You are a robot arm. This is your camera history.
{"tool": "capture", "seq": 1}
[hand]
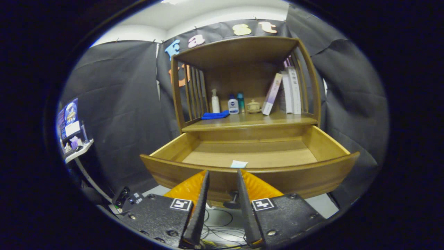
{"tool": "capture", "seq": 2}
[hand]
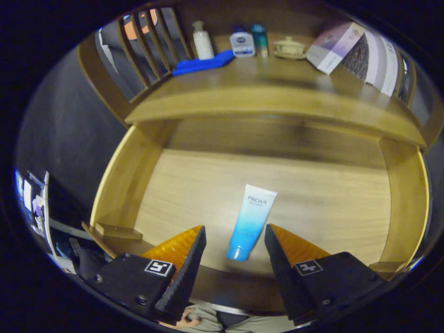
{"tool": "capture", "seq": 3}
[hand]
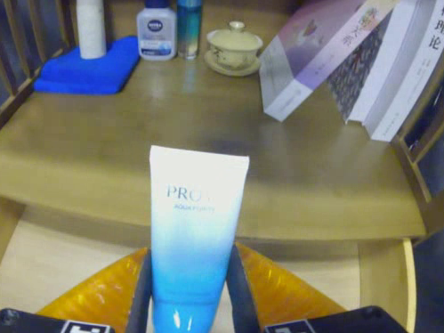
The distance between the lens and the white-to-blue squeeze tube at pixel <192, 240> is 0.12 metres.
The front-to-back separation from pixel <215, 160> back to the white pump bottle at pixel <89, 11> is 0.22 metres.
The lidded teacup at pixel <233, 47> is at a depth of 0.37 metres.
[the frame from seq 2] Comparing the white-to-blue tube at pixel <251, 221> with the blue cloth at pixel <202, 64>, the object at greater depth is the blue cloth.
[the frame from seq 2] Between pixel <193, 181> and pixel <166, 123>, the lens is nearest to pixel <193, 181>.
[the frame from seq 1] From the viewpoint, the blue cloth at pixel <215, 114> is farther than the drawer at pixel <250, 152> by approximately 0.21 metres.
